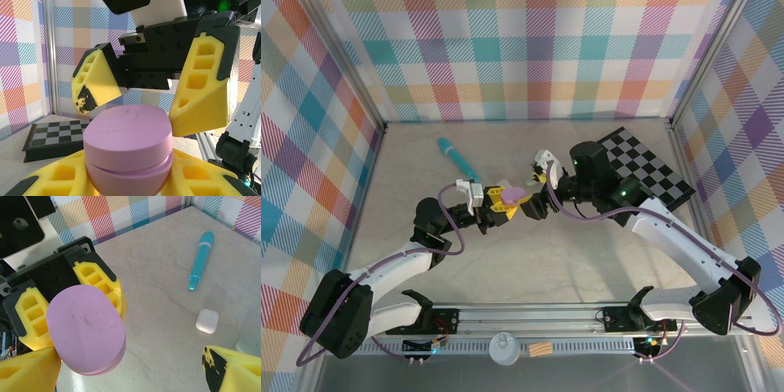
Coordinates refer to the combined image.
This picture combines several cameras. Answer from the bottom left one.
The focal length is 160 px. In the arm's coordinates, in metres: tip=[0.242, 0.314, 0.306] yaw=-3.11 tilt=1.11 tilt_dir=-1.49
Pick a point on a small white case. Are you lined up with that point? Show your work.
Small white case: pixel (207, 320)
Where the gripper would land, going straight down: (131, 355)
Gap right in the image: about 0.154 m
Gap up in the image: about 0.149 m
Image right, in the arm's axes = (cos(yaw), sin(yaw)) = (cos(-3.11), sin(-3.11)) = (-1.000, -0.032)
Image up, in the arm's axes = (-sin(yaw), cos(yaw)) = (0.032, -1.000)
Move = gap right * image right + gap up * image up = 0.154 * (-1.000, -0.032) + 0.149 * (0.032, -1.000) = (-0.149, -0.154) m
Target = tip + move = (0.242, 0.314) + (-0.149, -0.154) = (0.093, 0.160) m
Distance to move = sqrt((-0.149)^2 + (-0.154)^2) = 0.214 m
Lined up (within 0.02 m)? 0.214 >= 0.02, so no
